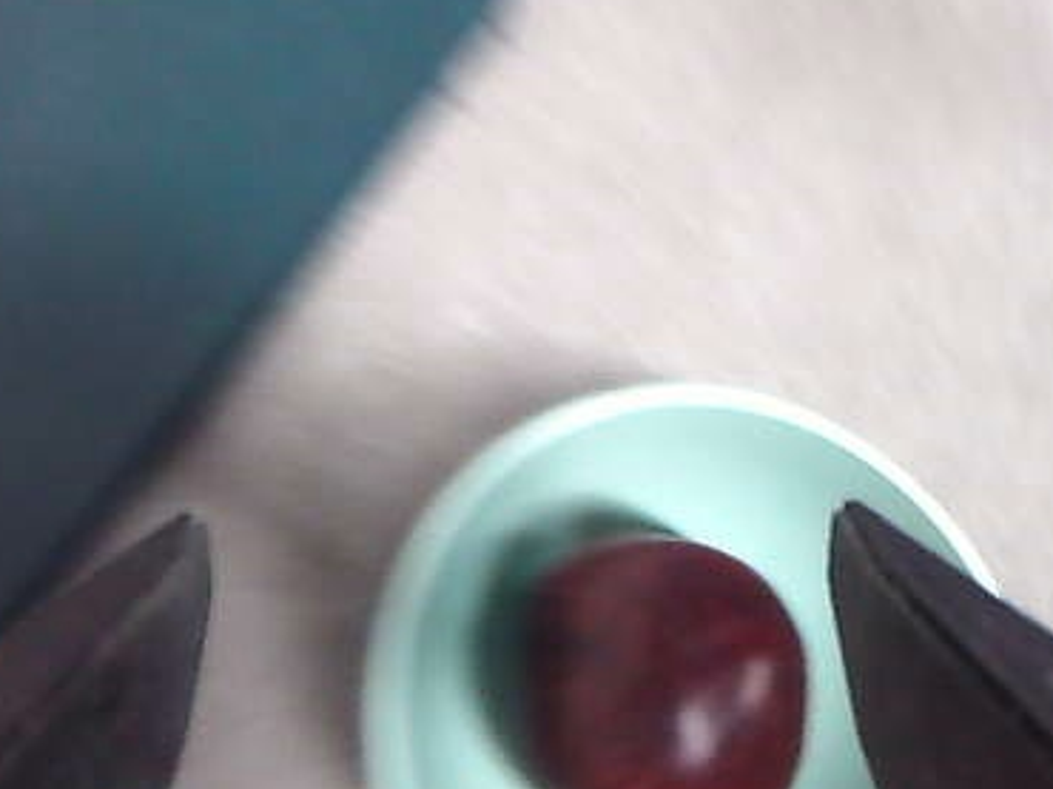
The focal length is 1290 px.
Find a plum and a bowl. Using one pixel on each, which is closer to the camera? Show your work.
Plum: at (673, 696), depth ≈ 23.0 cm
Bowl: at (436, 690), depth ≈ 27.0 cm
Depths: 23.0 < 27.0
Closer to the camera: plum
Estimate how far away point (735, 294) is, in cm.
33.0
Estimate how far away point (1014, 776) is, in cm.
8.5
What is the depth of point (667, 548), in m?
0.248
